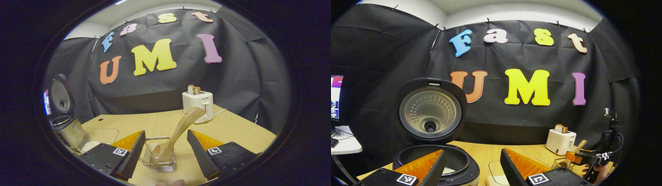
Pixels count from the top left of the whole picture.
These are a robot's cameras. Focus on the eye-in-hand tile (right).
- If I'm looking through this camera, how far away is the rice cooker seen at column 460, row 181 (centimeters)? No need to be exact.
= 13
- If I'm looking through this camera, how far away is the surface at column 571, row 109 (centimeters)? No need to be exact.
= 68
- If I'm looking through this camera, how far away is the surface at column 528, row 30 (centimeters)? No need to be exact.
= 84
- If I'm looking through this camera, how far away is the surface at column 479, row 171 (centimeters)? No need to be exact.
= 19
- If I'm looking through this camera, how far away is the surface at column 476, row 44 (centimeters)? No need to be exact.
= 88
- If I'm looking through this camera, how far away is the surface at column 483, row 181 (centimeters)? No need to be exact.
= 28
